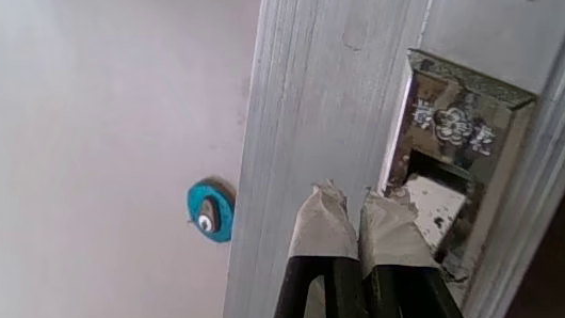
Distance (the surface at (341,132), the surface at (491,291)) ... 5.5 centimeters
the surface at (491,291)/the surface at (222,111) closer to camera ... the surface at (491,291)
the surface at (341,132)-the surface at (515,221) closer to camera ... the surface at (515,221)
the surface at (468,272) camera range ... 16.1 centimeters
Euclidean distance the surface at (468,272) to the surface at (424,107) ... 4.0 centimeters
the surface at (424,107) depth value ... 15.8 centimeters
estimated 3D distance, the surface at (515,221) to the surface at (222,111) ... 36.6 centimeters
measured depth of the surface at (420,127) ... 16.0 centimeters
